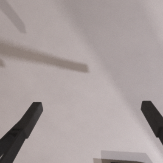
How far away from the viewer does the spot at 117,101 sit, in cm?

15.9 centimetres

Work out which of the spot at 56,50 and the spot at 60,152 is closer to the camera.

the spot at 56,50

Not the pixel distance, the real one: how far is the spot at 159,38 from the spot at 117,101, in cm?

8.6 centimetres

which one closer to camera, the spot at 112,162 or the spot at 139,111?

the spot at 139,111

Which of the spot at 159,38 or the spot at 94,125 is the shorter distance from the camera?

the spot at 159,38

Tell me the distance between the spot at 94,125 and the spot at 60,152. Give it in cm.

7.7 centimetres

